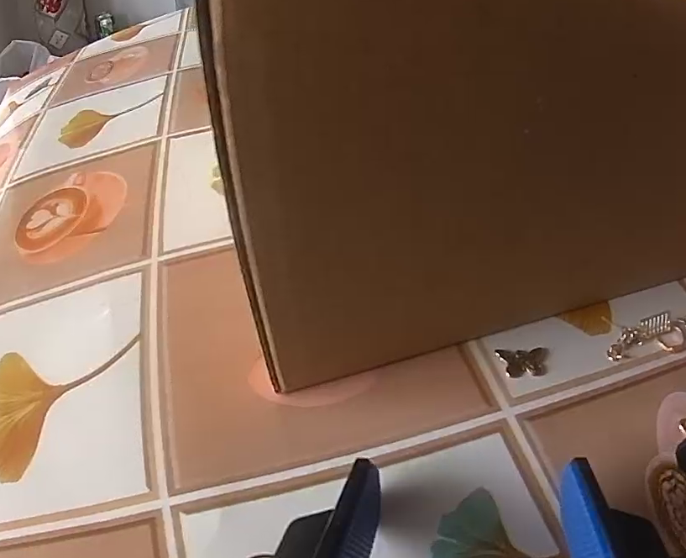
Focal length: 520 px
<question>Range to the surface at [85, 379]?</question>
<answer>0.153 m</answer>
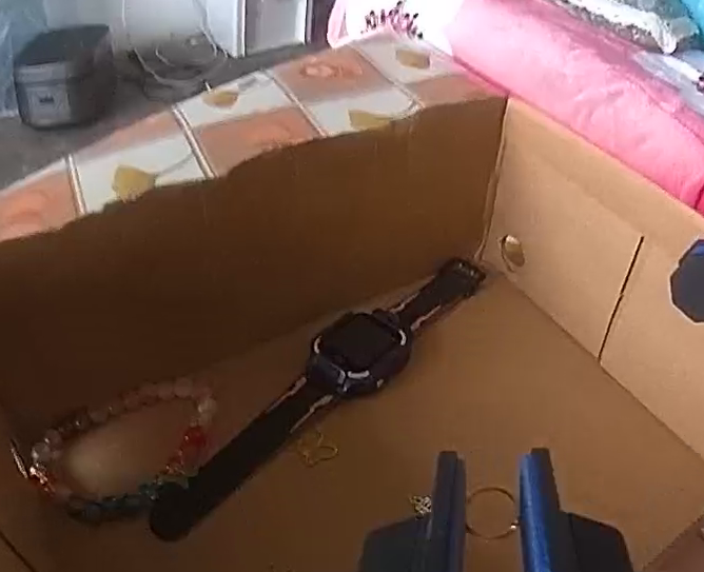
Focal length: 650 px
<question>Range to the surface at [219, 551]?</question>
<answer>0.251 m</answer>
